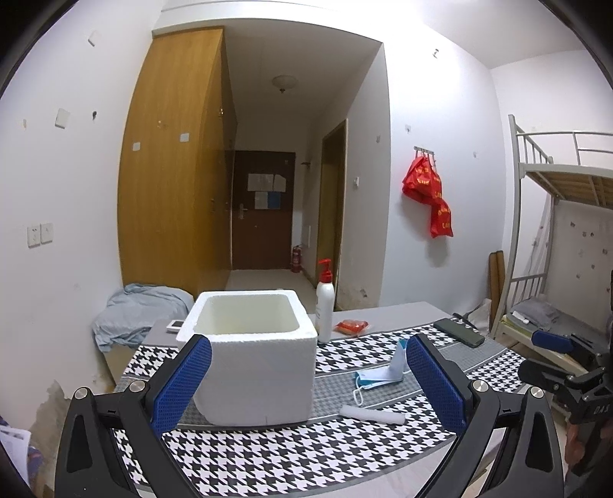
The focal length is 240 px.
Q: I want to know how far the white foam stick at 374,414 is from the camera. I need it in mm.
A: 314 mm
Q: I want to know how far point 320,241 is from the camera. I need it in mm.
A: 3092 mm
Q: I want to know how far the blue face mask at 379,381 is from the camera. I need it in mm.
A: 397 mm
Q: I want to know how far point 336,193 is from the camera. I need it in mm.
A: 2889 mm
